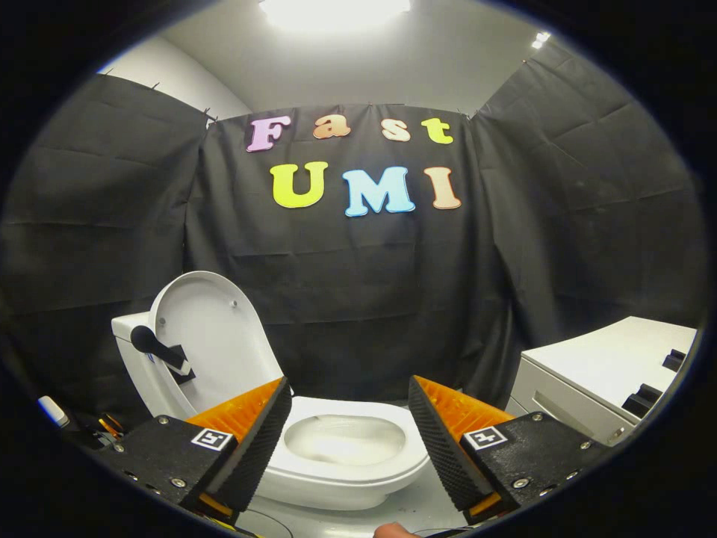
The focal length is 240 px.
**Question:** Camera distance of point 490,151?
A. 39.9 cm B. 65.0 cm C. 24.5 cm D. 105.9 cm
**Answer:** D.

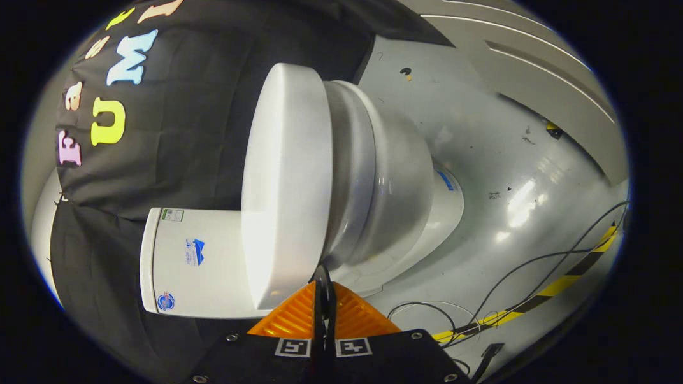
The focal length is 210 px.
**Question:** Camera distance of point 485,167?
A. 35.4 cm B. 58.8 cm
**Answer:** A.

